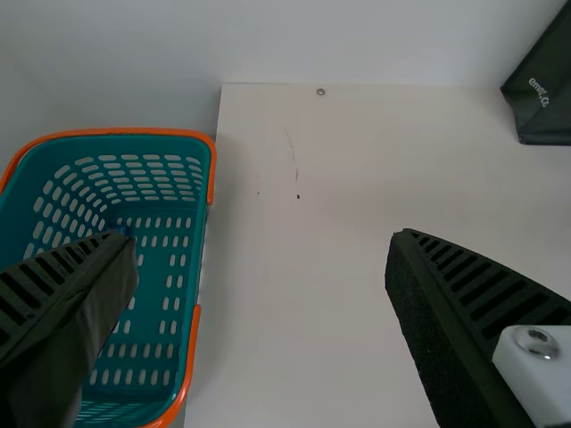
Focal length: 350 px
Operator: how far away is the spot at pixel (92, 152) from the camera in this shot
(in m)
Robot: Approx. 0.519 m.
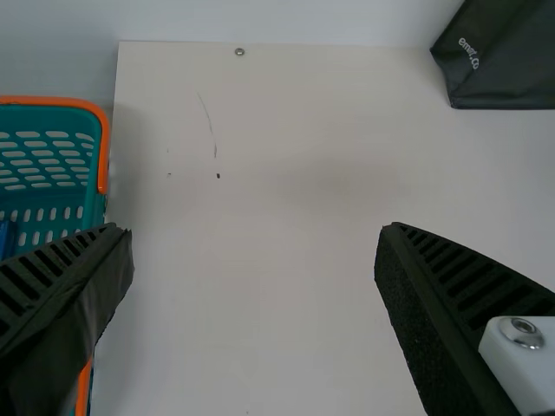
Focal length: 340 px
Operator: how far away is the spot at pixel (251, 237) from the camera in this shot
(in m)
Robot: Approx. 0.390 m.
